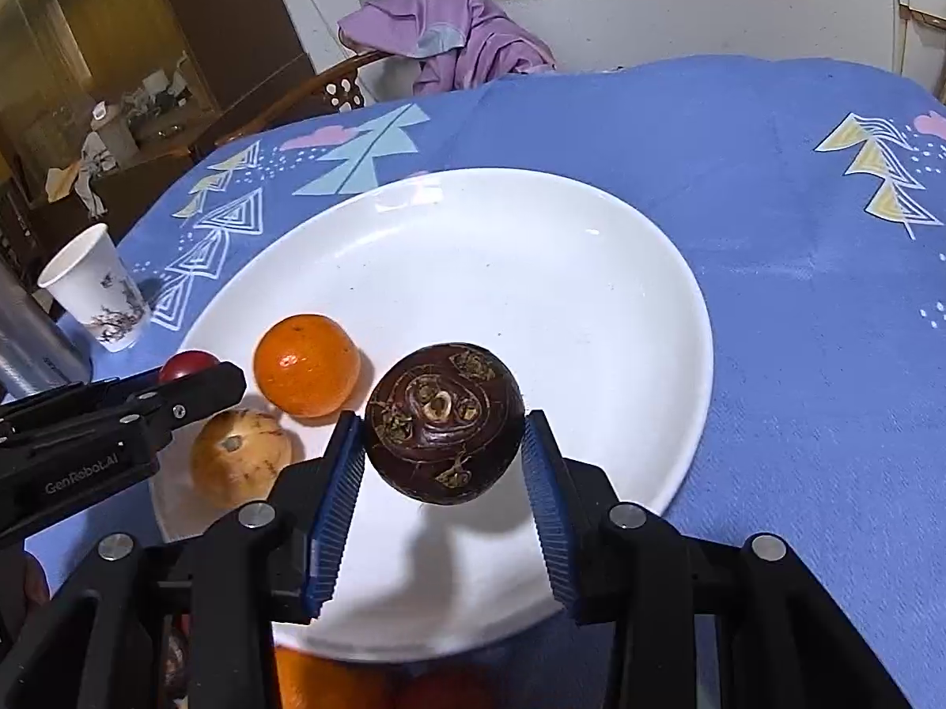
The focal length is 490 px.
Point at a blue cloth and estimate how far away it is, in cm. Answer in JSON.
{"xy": [860, 295], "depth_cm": 17.9}
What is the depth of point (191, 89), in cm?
105.0
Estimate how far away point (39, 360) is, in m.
0.27
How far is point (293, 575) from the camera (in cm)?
6.7
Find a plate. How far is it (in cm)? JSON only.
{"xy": [540, 270], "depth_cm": 24.3}
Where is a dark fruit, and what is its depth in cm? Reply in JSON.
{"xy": [448, 409], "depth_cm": 11.0}
